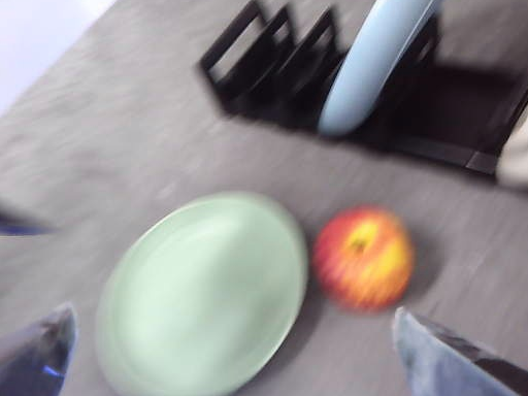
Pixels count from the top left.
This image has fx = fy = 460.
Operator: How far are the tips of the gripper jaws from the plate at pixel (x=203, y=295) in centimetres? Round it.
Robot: 32 centimeters.
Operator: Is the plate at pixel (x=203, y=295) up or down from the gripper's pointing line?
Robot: Down.
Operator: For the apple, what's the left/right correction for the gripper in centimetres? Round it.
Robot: 9 centimeters right.
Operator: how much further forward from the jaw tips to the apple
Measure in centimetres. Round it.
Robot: 20 centimeters.
